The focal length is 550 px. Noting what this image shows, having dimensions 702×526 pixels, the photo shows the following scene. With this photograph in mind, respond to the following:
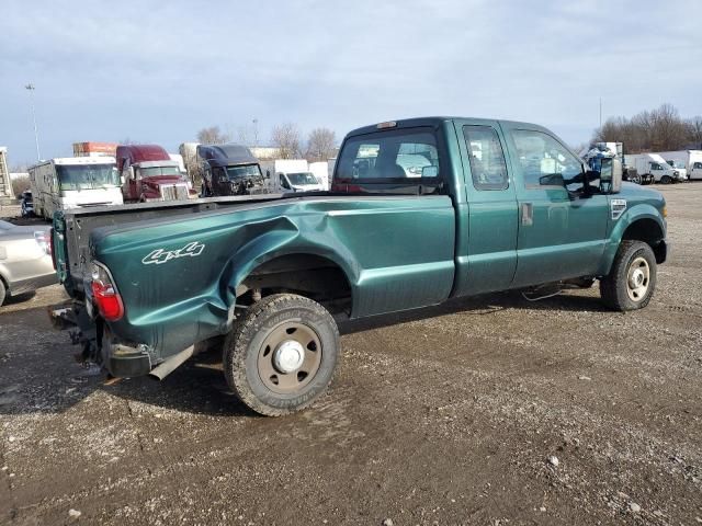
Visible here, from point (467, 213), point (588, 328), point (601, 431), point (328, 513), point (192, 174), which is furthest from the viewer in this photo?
point (192, 174)

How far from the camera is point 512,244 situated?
4.77 m

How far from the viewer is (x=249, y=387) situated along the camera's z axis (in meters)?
3.54

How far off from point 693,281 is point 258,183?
18.6 m

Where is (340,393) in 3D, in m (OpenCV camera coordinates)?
(-0.08, 0.98, 4.06)

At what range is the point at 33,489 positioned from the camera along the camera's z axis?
2961mm

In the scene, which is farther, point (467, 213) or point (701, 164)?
point (701, 164)

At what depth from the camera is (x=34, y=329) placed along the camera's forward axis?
6.04m

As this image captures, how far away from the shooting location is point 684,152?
47.7m

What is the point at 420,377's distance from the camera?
4.32 metres

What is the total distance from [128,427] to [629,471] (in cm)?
308

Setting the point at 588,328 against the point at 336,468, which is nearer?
the point at 336,468

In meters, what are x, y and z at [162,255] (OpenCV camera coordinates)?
(-1.11, -0.04, 3.23)

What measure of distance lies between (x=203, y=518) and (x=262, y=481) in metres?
0.39

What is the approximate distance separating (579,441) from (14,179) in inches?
2765

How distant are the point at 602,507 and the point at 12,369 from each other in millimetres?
4670

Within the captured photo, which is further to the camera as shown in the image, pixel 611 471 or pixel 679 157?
pixel 679 157

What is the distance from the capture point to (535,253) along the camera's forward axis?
495 cm

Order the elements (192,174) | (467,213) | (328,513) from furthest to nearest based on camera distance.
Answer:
(192,174)
(467,213)
(328,513)

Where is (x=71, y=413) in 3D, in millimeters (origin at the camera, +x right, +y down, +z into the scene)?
(-1987, 1074, 3881)

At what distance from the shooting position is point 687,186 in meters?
39.5

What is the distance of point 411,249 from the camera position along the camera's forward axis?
418cm

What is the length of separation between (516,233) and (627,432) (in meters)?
1.92
